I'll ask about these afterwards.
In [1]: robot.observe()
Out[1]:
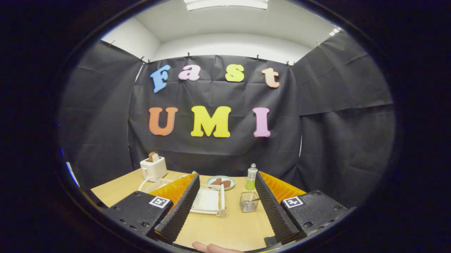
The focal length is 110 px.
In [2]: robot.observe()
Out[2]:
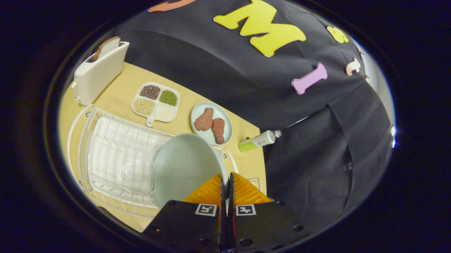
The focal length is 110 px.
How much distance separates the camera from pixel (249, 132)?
Around 68.7 centimeters.

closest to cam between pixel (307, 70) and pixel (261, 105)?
Pixel (307, 70).

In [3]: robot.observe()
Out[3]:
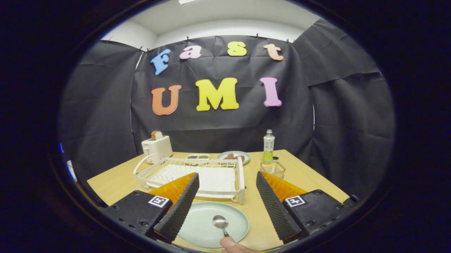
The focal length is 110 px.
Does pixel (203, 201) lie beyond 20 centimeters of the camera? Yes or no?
Yes.

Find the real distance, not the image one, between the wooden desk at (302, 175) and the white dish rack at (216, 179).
Around 38.5 centimeters.

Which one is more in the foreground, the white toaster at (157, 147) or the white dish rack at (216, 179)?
The white dish rack.

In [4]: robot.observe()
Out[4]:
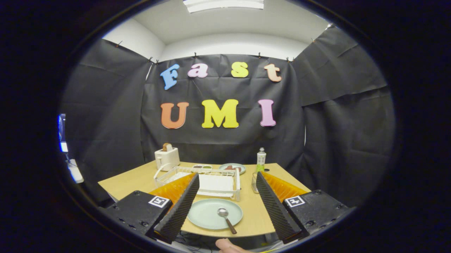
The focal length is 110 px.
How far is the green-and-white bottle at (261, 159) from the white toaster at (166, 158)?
Around 63.8 centimeters.

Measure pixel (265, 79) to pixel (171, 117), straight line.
Around 107.4 centimeters.

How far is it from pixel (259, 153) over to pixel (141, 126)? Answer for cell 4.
Around 120.2 centimeters.

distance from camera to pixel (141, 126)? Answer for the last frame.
Around 97.2 centimeters.

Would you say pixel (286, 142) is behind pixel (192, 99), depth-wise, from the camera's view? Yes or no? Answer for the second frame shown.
Yes.

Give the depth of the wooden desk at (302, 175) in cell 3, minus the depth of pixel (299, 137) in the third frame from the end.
-45.8 centimeters.

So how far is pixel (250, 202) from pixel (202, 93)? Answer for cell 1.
Around 99.1 centimeters.

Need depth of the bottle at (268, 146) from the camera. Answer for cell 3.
Around 54.9 centimeters.

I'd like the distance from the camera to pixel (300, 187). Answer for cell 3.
Around 30.6 centimeters.

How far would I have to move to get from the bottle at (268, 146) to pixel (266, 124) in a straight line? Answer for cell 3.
Around 37.7 centimeters.

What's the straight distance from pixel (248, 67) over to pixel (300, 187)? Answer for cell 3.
Around 103.5 centimeters.

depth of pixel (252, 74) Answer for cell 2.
Around 50.4 centimeters.

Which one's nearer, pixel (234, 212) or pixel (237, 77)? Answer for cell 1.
Pixel (234, 212).

